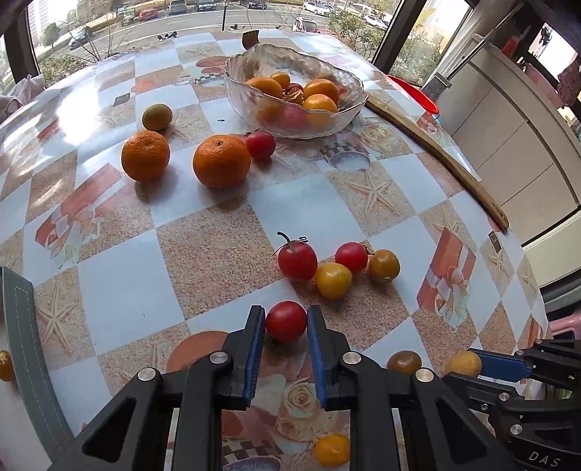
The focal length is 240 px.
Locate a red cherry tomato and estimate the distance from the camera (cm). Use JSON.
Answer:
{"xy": [285, 321], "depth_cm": 11.2}

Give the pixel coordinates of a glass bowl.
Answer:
(241, 70)

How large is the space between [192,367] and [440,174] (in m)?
0.290

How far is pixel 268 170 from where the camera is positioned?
17.7 cm

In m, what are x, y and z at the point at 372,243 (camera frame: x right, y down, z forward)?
(0.060, 0.005, 0.167)

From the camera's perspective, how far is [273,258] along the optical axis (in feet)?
0.479

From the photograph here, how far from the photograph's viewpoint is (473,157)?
3.905 feet

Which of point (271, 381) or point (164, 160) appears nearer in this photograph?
point (271, 381)

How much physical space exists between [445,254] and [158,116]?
0.904 feet

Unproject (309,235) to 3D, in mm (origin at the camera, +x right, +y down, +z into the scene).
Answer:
(13, 0, 158)

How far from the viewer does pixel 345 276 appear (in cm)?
13.0

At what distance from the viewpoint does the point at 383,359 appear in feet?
0.425

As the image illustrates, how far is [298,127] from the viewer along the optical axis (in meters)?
0.168

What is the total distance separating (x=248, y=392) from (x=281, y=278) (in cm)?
8.1

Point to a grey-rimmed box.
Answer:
(24, 335)

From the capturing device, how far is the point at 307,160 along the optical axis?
0.622 ft

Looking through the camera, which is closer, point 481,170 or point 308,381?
point 308,381

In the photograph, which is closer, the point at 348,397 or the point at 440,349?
the point at 348,397

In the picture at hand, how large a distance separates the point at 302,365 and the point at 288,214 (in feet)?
0.321

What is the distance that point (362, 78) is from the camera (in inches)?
11.85
